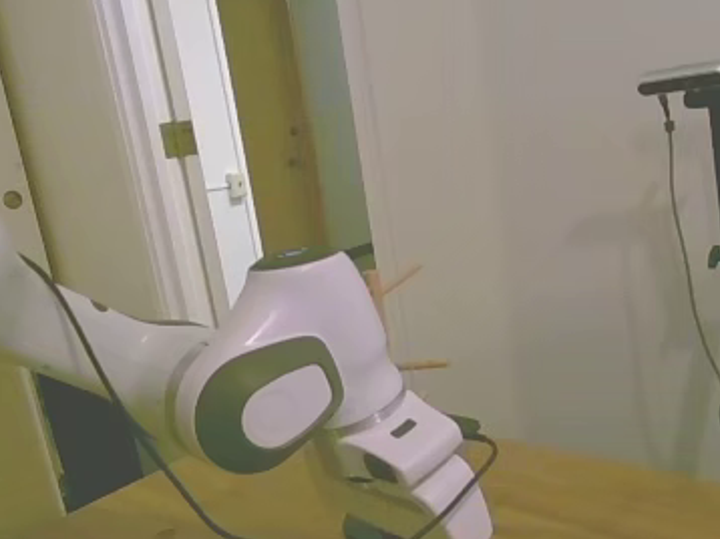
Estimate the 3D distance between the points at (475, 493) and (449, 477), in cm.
2.6
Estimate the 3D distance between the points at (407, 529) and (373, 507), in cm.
4.2
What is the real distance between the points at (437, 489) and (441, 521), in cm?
2.4
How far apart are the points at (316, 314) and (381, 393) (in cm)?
8.4
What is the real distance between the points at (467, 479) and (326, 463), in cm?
11.5
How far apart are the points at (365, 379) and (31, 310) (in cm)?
23.3
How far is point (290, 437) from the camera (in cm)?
54.0
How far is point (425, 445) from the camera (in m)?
0.586
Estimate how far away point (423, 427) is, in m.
0.601
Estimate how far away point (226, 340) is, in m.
0.543
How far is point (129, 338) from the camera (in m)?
0.593
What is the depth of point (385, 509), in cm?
65.6
